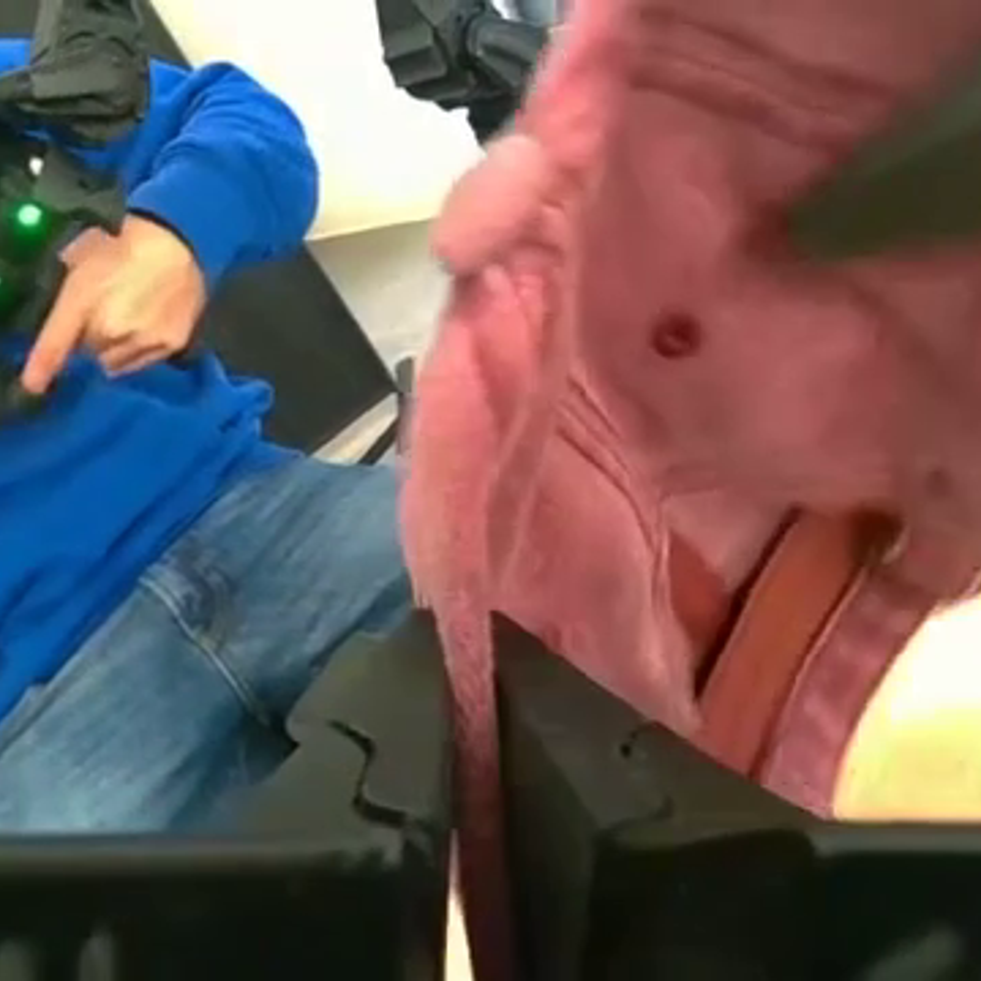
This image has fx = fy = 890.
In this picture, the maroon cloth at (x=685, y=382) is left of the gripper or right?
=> Right.
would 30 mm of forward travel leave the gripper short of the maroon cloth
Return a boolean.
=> True
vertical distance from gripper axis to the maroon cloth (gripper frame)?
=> 20 mm up.
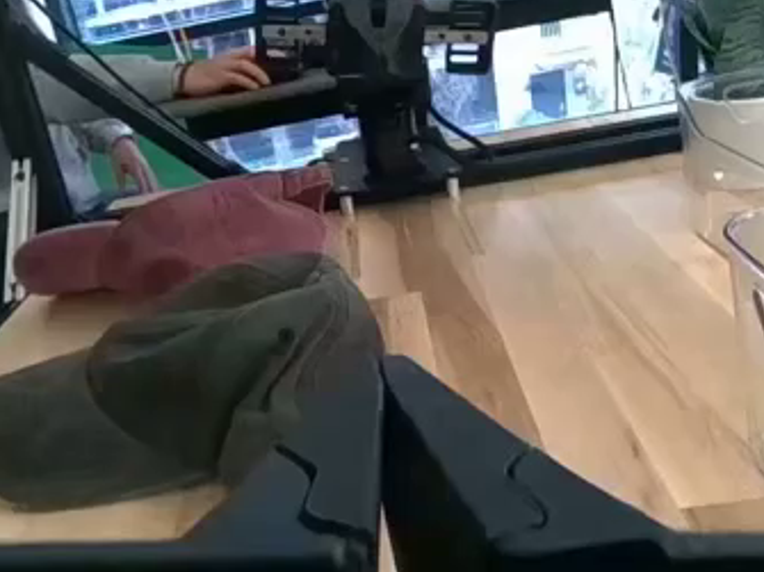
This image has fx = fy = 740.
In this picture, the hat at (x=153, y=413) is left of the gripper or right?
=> Left.
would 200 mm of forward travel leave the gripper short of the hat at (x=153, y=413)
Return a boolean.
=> True
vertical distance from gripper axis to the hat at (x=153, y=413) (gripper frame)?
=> 158 mm down.
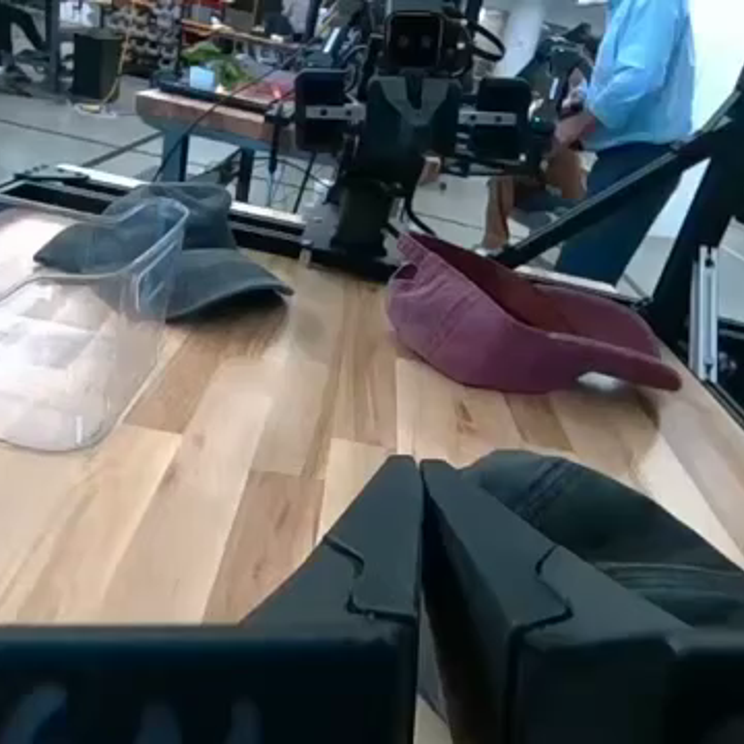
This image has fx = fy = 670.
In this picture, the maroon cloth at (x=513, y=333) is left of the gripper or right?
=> Right.
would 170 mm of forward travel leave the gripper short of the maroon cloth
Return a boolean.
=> True
